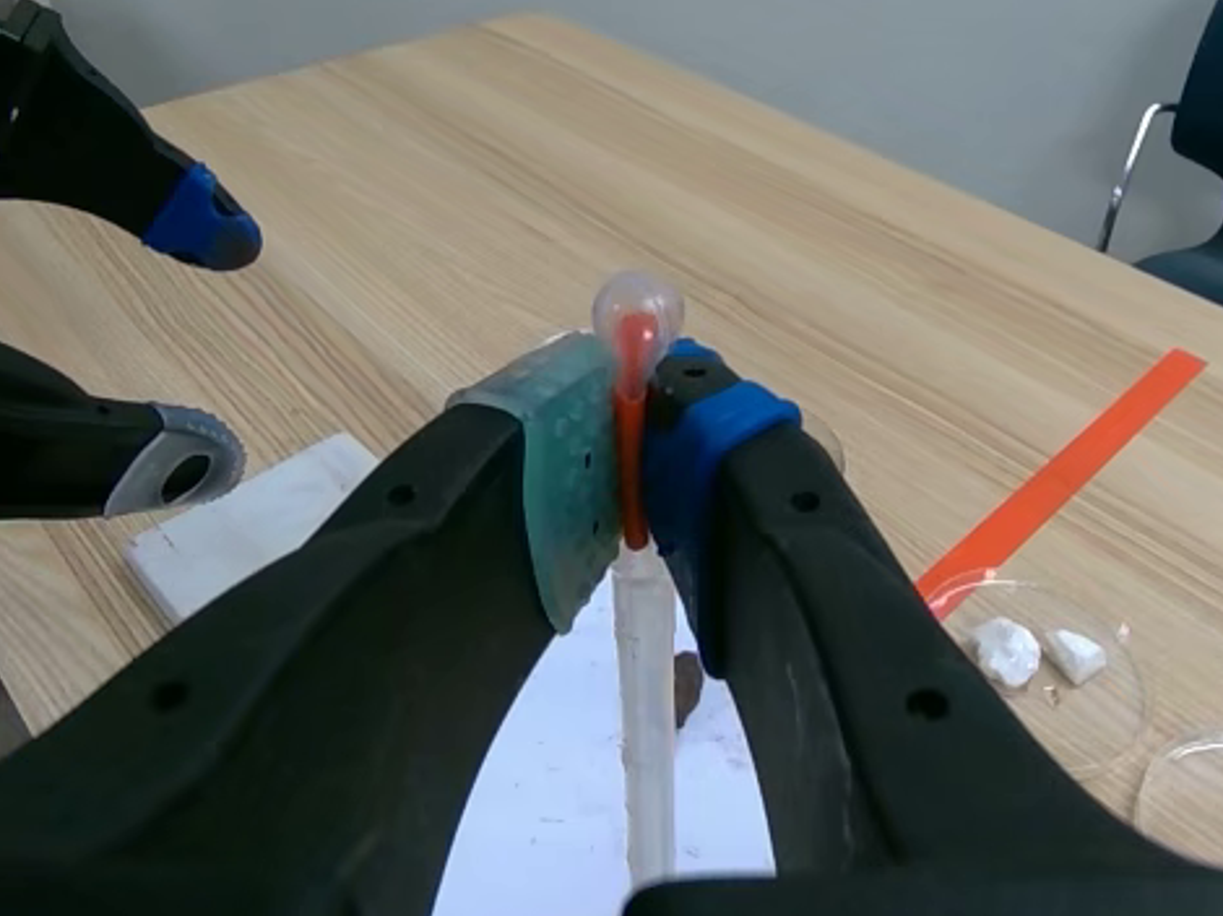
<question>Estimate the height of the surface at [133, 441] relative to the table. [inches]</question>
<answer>7.0 in</answer>
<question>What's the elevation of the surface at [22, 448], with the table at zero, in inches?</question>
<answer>7.3 in</answer>
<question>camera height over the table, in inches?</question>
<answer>13.0 in</answer>
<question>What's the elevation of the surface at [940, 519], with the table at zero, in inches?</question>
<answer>0.0 in</answer>
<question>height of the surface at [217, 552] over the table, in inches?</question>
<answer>0.7 in</answer>
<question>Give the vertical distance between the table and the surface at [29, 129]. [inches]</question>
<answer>8.0 in</answer>
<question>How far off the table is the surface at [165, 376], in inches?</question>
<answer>0.0 in</answer>
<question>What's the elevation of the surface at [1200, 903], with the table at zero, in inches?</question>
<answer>11.3 in</answer>
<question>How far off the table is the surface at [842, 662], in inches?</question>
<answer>10.7 in</answer>
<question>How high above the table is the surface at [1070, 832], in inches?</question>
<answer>10.8 in</answer>
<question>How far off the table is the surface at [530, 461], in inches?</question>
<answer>10.2 in</answer>
